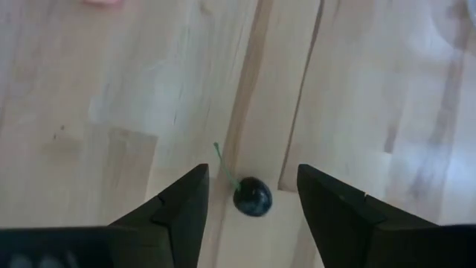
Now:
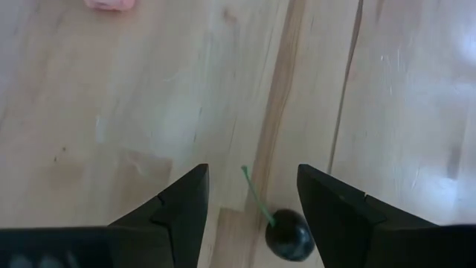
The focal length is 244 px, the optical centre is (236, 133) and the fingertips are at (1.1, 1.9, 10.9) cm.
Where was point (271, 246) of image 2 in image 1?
[237, 205]
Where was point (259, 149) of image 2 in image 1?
[230, 129]
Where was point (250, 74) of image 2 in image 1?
[223, 63]
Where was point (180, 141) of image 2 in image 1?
[163, 120]
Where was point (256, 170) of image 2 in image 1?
[227, 147]
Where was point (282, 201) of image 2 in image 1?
[248, 171]
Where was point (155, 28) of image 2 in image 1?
[139, 22]
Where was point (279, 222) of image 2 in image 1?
[243, 187]
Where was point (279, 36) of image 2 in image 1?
[249, 28]
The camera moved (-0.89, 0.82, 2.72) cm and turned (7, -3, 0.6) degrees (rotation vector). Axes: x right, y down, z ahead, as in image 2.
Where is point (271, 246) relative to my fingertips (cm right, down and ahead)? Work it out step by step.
Same point in image 1: (237, 205)
Lens distortion: small
With the camera's turn undone = (237, 205) rotated by (-7, 3, -0.6) degrees = (251, 239)
Shift in x = 251 - 271 = -20 px
Pixels from centre = 251 - 236 = 15 px
Depth = (focal length * move right - pixels from centre * move ahead) / shift = (244 * (-0.89) - 15 * 2.72) / (-20) = (-217.16 - 40.8) / (-20) = -257.96 / (-20) = 12.9 cm
Right of the camera = (x - centre x) * depth / focal length = (271 - 236) * 12.9 / 244 = 1.9 cm
Down from the camera = (y - centre y) * depth / focal length = (246 - 133) * 12.9 / 244 = 6.0 cm
Offset = (right, down, depth) - fingertips = (1.9, 6.0, 12.9) - (1.1, 1.9, 10.9) = (0.8, 4.1, 2.0) cm
Would closing now pinch that exact spot? no
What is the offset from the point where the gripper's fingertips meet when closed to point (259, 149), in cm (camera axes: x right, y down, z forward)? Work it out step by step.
Same point in image 1: (230, 129)
Lens distortion: small
With the camera's turn undone = (230, 129) rotated by (-7, 3, -0.6) degrees = (243, 159)
Shift in x = 243 - 259 = -16 px
Pixels from centre = 243 - 236 = 7 px
Depth = (focal length * move right - pixels from centre * move ahead) / shift = (244 * (-0.89) - 7 * 2.72) / (-16) = (-217.16 - 19.04) / (-16) = -236.2 / (-16) = 14.8 cm
Right of the camera = (x - centre x) * depth / focal length = (259 - 236) * 14.8 / 244 = 1.4 cm
Down from the camera = (y - centre y) * depth / focal length = (149 - 133) * 14.8 / 244 = 1.0 cm
Offset = (right, down, depth) - fingertips = (1.4, 1.0, 14.8) - (1.1, 1.9, 10.9) = (0.3, -0.9, 3.9) cm
Would closing now pinch that exact spot? no
